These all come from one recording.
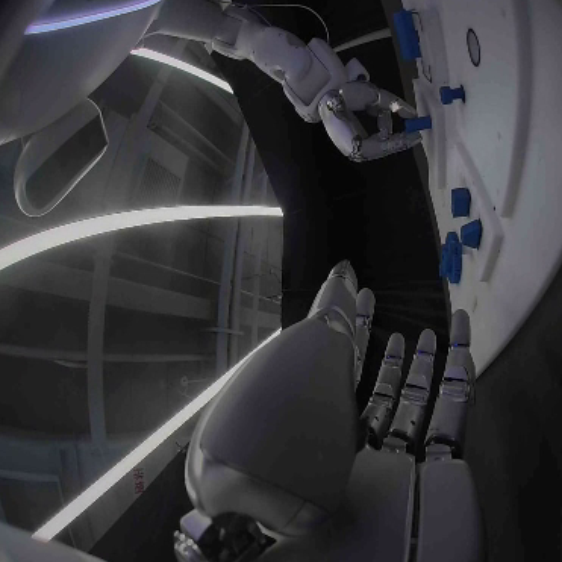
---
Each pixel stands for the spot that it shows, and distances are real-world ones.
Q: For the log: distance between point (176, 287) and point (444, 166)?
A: 255 centimeters
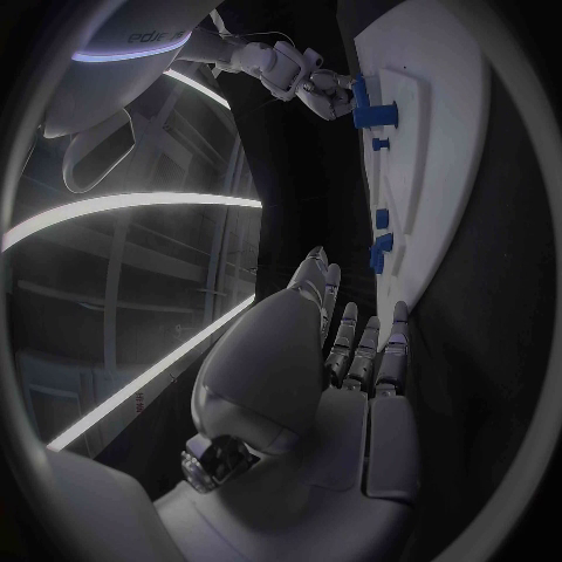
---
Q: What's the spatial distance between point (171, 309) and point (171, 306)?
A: 4 centimeters
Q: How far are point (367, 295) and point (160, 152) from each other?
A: 306 centimeters
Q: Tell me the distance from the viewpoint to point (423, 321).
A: 9 centimeters
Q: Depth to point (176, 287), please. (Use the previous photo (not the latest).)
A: 229 centimeters
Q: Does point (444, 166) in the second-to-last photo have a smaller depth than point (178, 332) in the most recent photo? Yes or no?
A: Yes
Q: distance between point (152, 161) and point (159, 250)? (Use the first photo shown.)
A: 94 centimeters
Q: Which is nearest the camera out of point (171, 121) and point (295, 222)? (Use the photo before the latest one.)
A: Point (295, 222)
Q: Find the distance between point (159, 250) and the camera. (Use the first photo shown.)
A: 214 centimeters
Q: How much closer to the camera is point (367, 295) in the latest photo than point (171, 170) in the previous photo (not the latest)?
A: 137 centimeters
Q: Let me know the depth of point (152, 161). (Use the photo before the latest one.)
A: 216 centimeters
